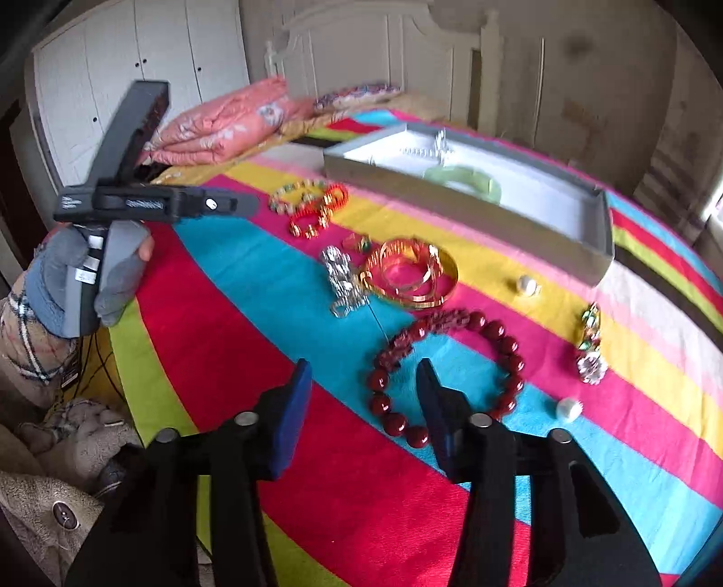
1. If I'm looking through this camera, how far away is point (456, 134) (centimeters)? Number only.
30.7
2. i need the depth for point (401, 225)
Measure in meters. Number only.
0.215
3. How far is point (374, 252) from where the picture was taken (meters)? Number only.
0.178
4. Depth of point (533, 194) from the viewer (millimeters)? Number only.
245
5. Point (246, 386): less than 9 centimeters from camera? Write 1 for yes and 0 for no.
0
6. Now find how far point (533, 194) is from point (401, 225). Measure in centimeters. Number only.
16.7
